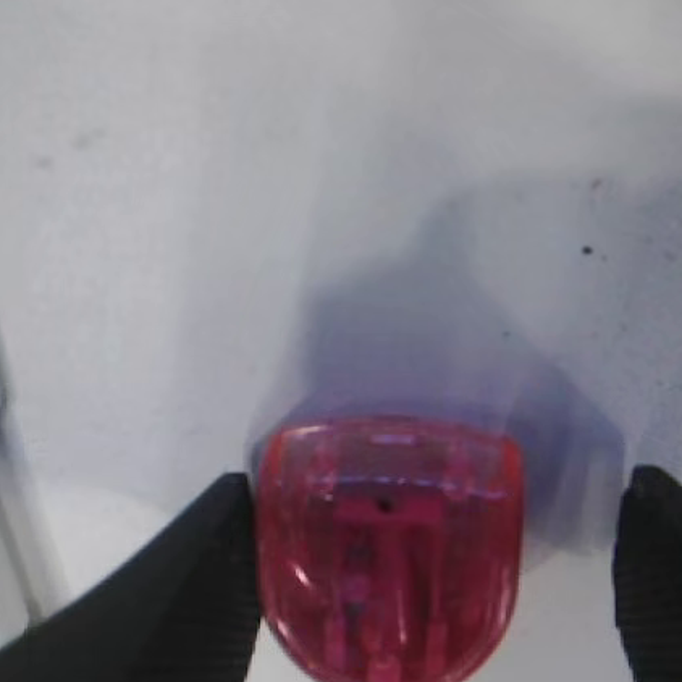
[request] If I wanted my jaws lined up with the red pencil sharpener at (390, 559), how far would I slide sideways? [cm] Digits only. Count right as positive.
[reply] -0.6
